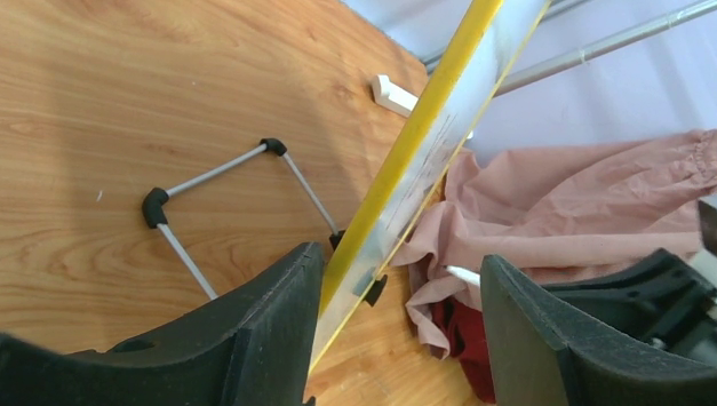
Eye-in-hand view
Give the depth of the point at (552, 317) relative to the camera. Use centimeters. The depth is 9.0 cm.
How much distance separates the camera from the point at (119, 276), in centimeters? The camera is 27.1 cm from the point at (119, 276).
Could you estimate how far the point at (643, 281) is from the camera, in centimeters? The point at (643, 281) sits about 34.9 cm away.
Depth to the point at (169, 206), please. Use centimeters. Roughly 31.4 cm.
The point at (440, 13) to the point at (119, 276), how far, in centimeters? roughly 67.8 cm
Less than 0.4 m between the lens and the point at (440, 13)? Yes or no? No.
